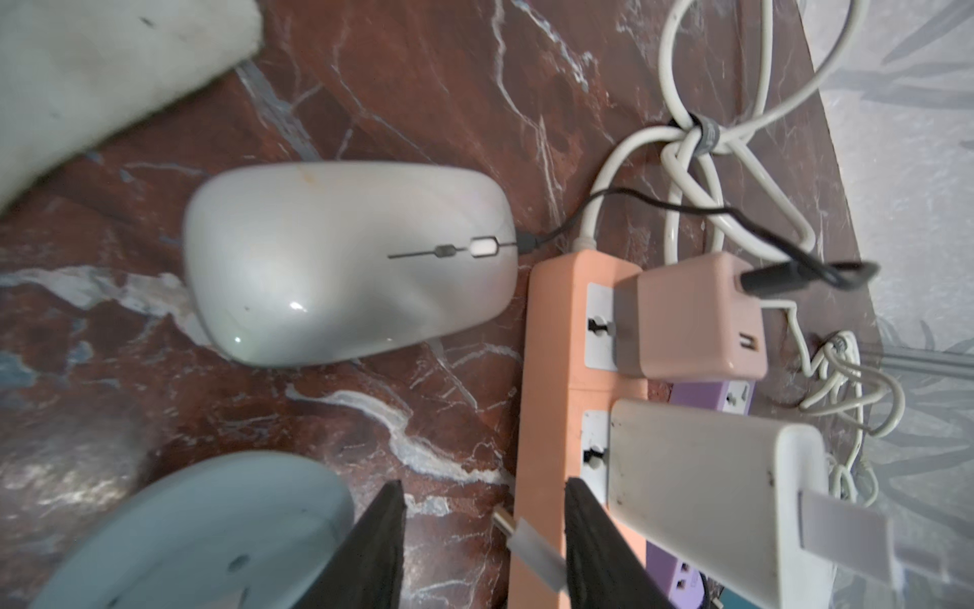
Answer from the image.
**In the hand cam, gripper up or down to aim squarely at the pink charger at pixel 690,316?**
Up.

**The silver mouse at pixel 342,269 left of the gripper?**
Yep.

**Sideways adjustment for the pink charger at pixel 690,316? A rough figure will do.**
3 inches to the right.

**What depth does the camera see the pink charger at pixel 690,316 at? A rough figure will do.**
5 inches.

